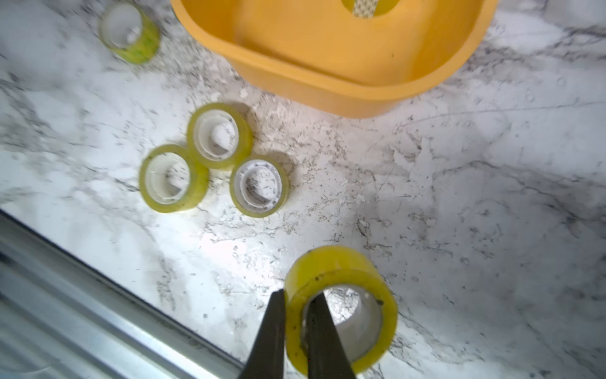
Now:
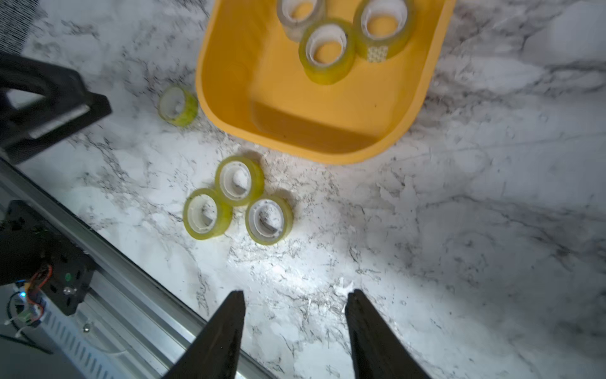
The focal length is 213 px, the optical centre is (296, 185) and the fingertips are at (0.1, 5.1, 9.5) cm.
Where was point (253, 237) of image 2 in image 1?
[240, 208]
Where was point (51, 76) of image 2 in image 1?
out of view
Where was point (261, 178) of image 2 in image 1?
[249, 135]
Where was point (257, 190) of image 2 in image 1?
[245, 150]
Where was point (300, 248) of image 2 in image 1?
[298, 222]
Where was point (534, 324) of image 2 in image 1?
[543, 292]
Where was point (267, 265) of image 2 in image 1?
[255, 243]
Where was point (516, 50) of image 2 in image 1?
[539, 8]
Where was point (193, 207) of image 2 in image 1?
[153, 170]
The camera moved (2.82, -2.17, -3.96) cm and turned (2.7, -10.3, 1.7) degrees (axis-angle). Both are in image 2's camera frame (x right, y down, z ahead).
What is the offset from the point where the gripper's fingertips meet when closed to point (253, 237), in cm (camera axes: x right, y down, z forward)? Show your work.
Same point in image 1: (240, 208)
Lens distortion: small
Corrected for the turn = (240, 208) rotated by (-2.7, 10.3, -1.7) degrees = (280, 218)
Disparity in x = 280 - 253 = 27 px
Pixels from centre = 280 - 296 = -16 px
Depth = (focal length * move right - pixels from centre * move ahead) / disparity = (213 * 2.82 - (-16) * (-3.96)) / 27 = (600.66 - 63.36) / 27 = 537.3 / 27 = 19.9 cm
Right of the camera ≈ -4.0 cm
Down from the camera ≈ 4.6 cm
Offset = (right, down, depth) - fingertips = (-4.0, 4.6, 19.9) - (0.1, 5.1, 9.5) = (-4.1, -0.5, 10.4) cm
If I closed now, would that point be between the fingertips? no
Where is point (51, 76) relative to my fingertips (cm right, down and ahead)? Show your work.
Same point in image 1: out of view, so can't triangulate
Depth ≈ 10.4 cm
Right of the camera ≈ -12.0 cm
Down from the camera ≈ -5.0 cm
Offset = (right, down, depth) - fingertips = (-12.0, -5.0, 10.4) - (0.1, 5.1, 9.5) = (-12.1, -10.1, 0.9) cm
If I closed now, would that point be between the fingertips? no
